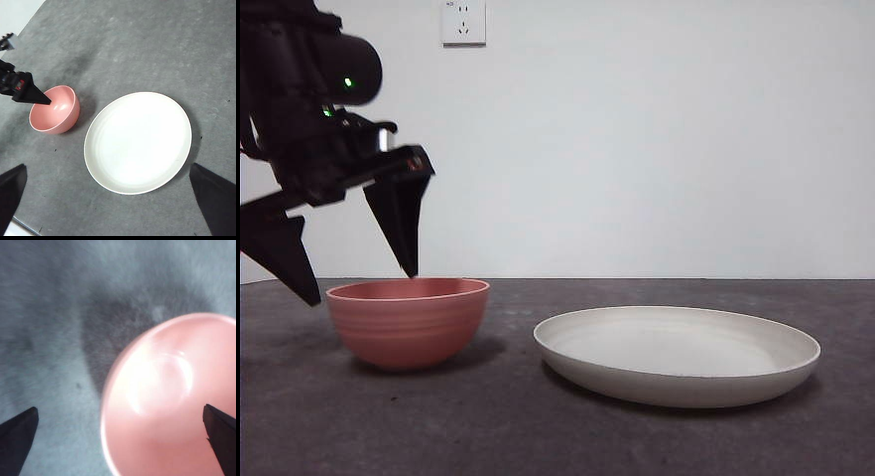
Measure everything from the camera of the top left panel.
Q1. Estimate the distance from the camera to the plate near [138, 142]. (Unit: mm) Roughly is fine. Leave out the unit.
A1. 414

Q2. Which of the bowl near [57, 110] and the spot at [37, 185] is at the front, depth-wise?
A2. spot at [37, 185]

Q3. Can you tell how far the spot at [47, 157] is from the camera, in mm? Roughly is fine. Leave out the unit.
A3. 488

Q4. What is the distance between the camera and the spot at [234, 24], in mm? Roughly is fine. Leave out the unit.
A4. 482

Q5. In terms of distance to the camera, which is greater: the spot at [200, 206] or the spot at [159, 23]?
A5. spot at [159, 23]

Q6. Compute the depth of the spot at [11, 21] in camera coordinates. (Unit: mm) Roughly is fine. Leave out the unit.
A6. 912

